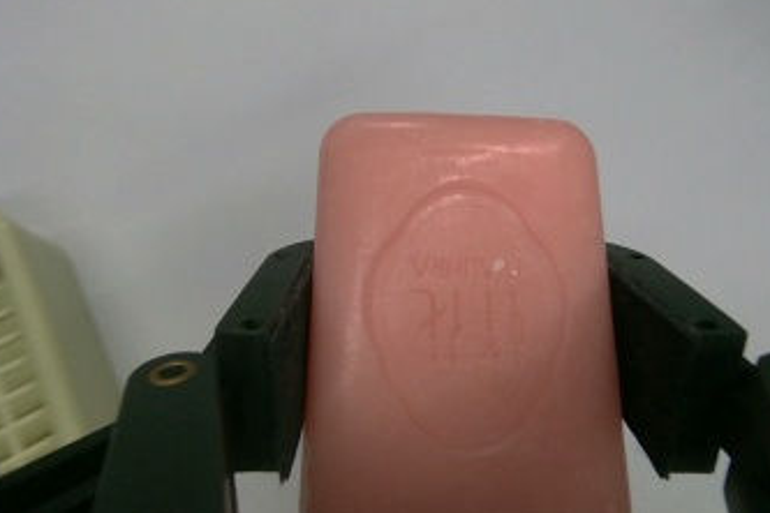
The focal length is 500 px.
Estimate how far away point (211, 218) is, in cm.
20.4
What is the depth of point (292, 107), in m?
0.23
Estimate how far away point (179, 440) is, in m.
0.05
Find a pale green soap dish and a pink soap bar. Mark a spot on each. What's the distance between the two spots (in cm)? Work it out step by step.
Pale green soap dish: at (12, 387), depth ≈ 15.8 cm
Pink soap bar: at (463, 412), depth ≈ 7.5 cm
Offset across the image ≈ 13.4 cm
Depth offset = 15.8 - 7.5 = 8.3 cm
Distance = √(offset across the image² + depth offset²) = √(13.4² + 8.3²) = 15.8 cm
